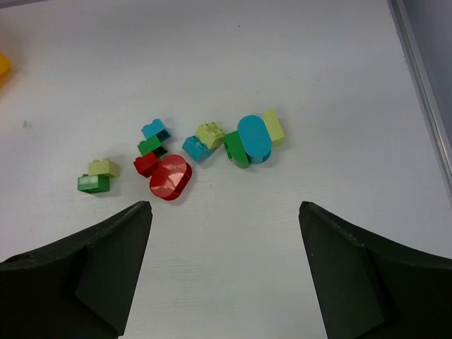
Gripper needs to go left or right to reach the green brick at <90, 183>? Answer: left
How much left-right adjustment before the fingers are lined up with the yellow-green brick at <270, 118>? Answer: right: 0.063 meters
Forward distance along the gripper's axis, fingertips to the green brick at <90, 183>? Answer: 0.154 meters
